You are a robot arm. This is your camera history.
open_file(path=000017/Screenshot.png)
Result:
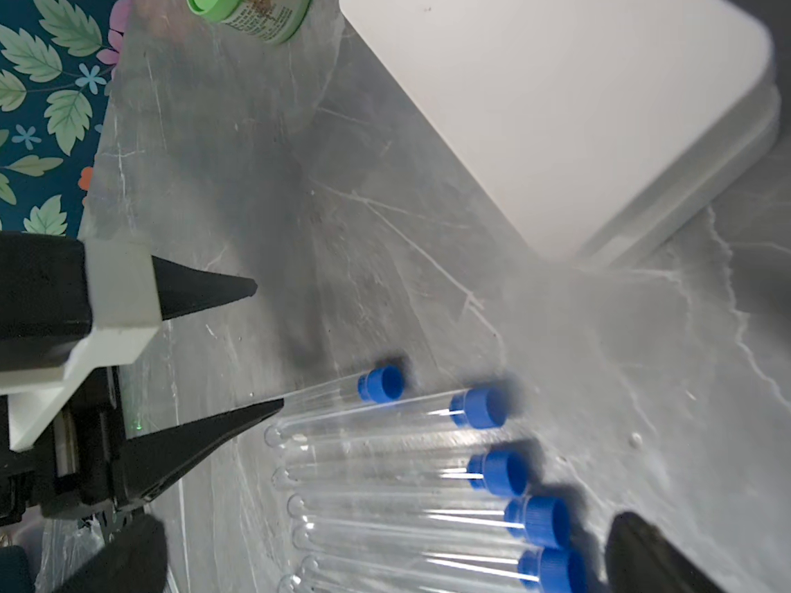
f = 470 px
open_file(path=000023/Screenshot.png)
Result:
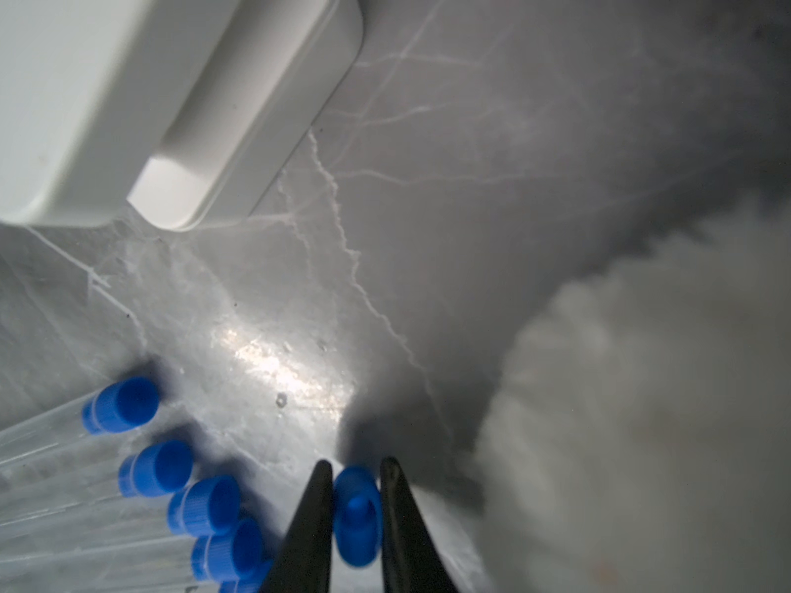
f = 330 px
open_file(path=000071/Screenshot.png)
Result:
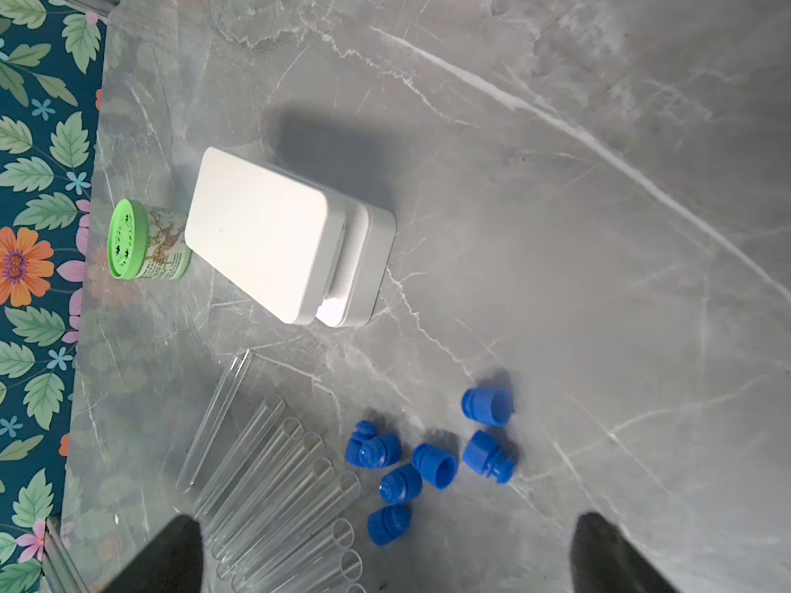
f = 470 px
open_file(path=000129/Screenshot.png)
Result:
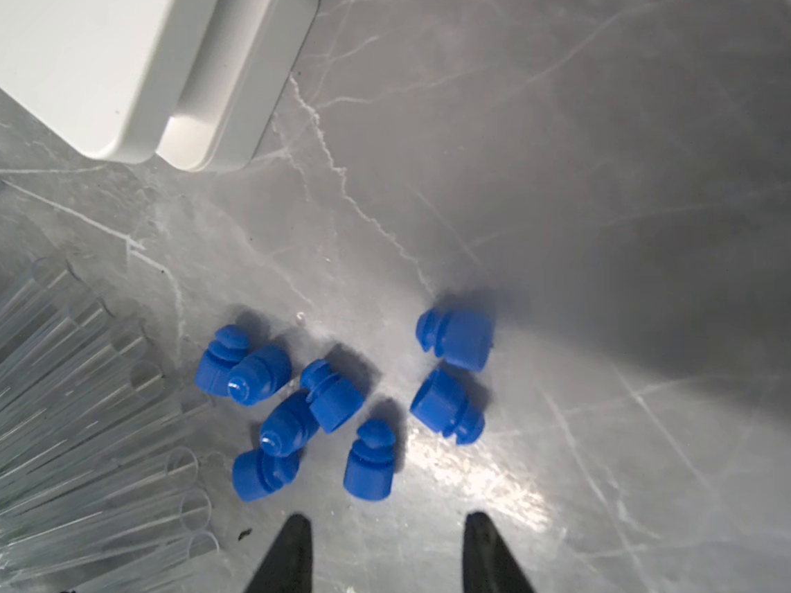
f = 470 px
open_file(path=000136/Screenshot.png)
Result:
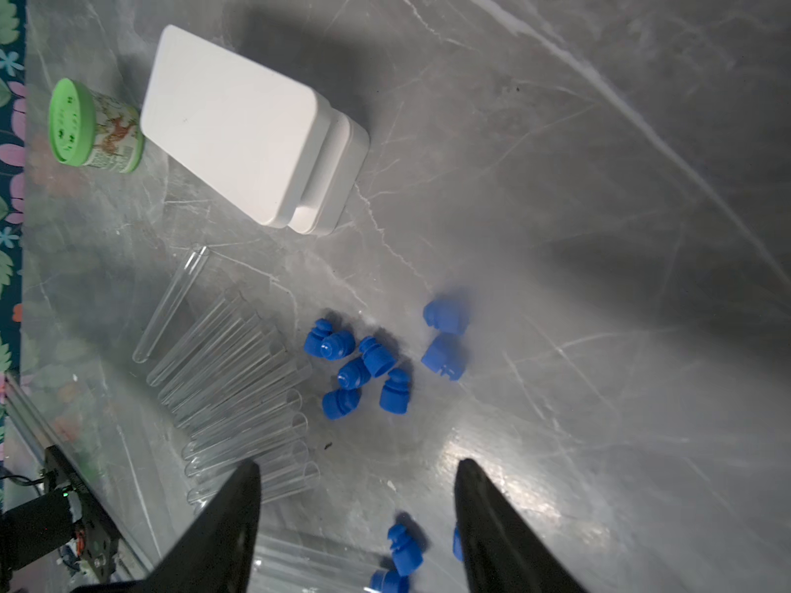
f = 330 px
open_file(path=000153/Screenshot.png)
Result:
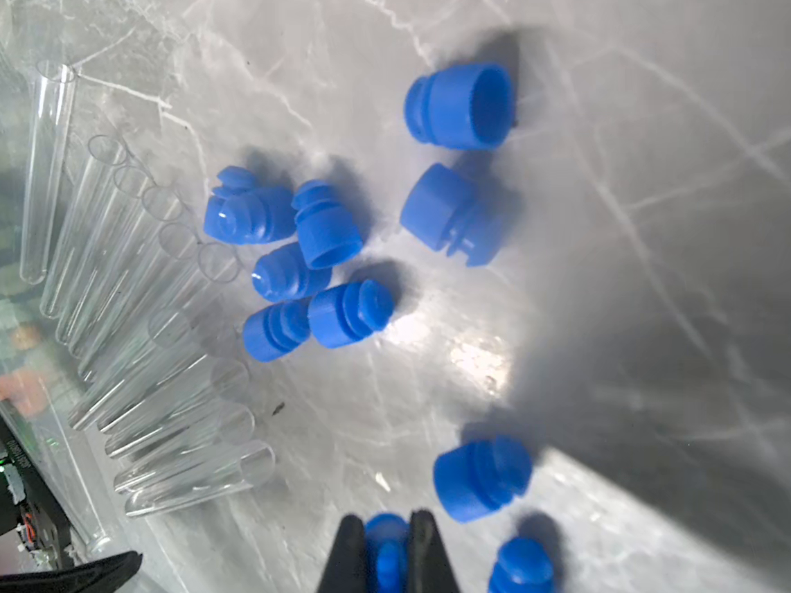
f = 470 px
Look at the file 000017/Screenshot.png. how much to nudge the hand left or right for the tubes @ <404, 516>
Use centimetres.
1.4 centimeters to the right

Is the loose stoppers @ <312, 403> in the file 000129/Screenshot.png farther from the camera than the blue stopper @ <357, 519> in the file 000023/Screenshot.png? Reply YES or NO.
YES

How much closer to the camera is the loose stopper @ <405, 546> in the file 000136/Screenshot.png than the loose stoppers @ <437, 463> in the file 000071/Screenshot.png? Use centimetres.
2.9 centimeters

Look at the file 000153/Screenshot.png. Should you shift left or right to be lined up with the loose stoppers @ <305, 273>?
left

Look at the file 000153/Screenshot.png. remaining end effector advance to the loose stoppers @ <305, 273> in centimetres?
roughly 5.4 centimeters

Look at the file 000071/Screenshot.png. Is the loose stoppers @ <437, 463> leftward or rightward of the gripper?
right

